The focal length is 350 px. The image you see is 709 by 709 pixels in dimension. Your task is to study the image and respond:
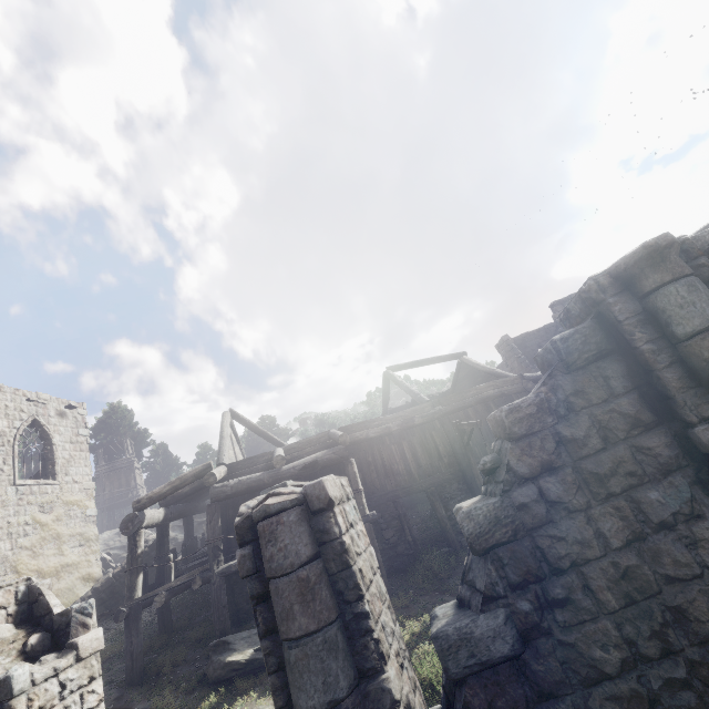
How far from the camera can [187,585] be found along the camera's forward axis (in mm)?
11867

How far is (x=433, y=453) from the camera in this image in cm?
1480

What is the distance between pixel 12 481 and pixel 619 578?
20337 millimetres

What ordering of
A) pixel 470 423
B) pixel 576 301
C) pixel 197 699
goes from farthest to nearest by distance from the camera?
1. pixel 470 423
2. pixel 197 699
3. pixel 576 301

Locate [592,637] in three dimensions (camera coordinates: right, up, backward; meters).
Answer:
(2.43, -2.90, -3.63)

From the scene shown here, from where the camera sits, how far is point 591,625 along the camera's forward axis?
3.66 m

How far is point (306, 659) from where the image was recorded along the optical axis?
3.58 m

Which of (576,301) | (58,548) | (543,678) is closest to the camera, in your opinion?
(543,678)

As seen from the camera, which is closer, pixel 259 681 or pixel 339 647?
pixel 339 647

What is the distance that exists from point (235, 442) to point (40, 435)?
886 centimetres

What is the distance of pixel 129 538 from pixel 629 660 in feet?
39.6

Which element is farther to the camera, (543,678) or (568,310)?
(568,310)

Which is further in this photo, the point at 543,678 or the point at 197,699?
the point at 197,699

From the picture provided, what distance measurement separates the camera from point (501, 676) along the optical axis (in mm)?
3678

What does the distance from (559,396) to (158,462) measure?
6067 centimetres

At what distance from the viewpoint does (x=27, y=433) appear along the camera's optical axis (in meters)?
40.6

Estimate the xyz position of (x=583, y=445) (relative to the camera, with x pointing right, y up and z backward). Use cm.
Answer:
(268, -107, -416)

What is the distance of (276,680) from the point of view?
3.87 metres

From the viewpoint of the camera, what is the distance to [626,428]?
412 centimetres

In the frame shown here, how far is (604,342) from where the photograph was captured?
439 cm

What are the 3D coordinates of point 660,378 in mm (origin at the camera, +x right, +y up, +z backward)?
(3487, -271, -4035)

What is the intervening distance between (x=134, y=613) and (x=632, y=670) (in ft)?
38.1

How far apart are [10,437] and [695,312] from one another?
72.6ft
